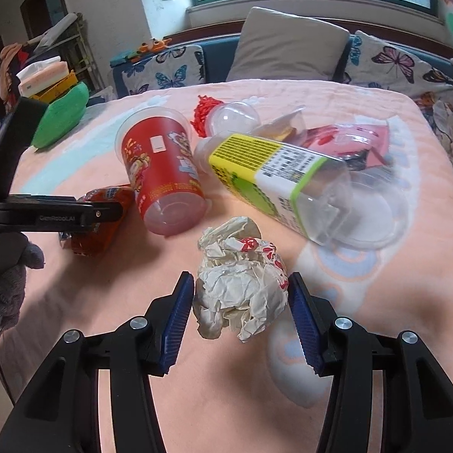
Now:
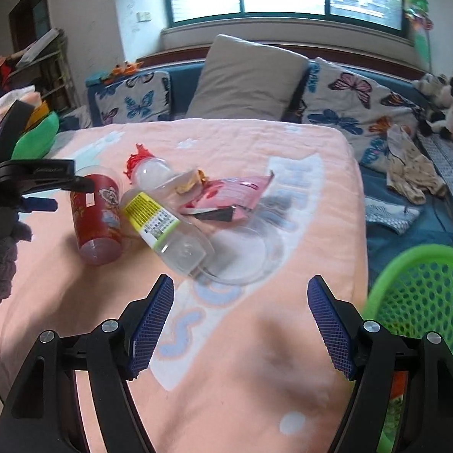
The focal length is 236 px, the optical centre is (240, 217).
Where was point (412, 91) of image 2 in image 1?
[451, 68]
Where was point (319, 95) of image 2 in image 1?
[363, 68]
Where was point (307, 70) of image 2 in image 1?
[348, 43]
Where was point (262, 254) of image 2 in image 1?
[387, 213]
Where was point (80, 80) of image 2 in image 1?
[103, 61]
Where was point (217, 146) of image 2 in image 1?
[291, 102]
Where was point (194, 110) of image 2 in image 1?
hidden
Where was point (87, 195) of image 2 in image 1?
[152, 139]
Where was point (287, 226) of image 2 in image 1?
[400, 184]
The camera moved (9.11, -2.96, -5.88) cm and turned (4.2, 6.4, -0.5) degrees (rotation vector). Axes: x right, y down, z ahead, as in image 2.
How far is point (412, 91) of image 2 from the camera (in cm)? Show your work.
Same point in image 1: (451, 68)
Lens distortion: too large to triangulate
Depth by eye ≈ 83.2 cm
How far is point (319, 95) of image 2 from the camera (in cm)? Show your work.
Same point in image 1: (363, 68)
Lens distortion: too large to triangulate
Depth by eye ≈ 92.9 cm
